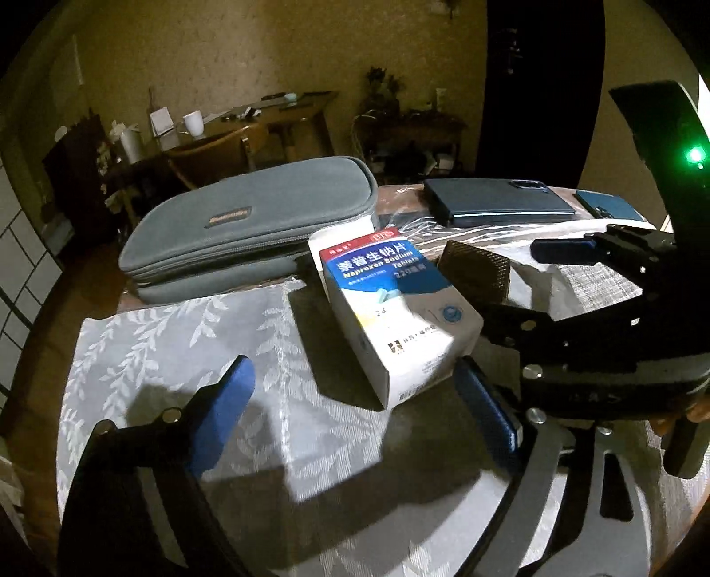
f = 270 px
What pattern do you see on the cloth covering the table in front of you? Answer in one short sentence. The cloth has a pattern of pale leafy sprigs on grey.
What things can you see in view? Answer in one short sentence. I can see a medicine box, a grey zipped case, a dark flat box, a patterned tablecloth, gripper parts, and a desk with a chair and a white mug in the background.
Depth check: is the white-and-blue cardboard medicine box located at column 400, row 320 in front of pixel column 334, row 222 from the camera's point of view? Reply YES or NO. YES
Estimate how far the white-and-blue cardboard medicine box located at column 400, row 320 lies from pixel column 404, row 499 in the physical scene. Reply in plain English. Between pixel column 404, row 499 and the white-and-blue cardboard medicine box located at column 400, row 320, the distance is 8.2 cm.
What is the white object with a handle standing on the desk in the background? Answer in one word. Mug
Which one is closer to the lens, pixel column 554, row 247 or pixel column 404, row 499, in this image? Reply in plain English. Of pixel column 404, row 499 and pixel column 554, row 247, the one nearer the lens is pixel column 404, row 499.
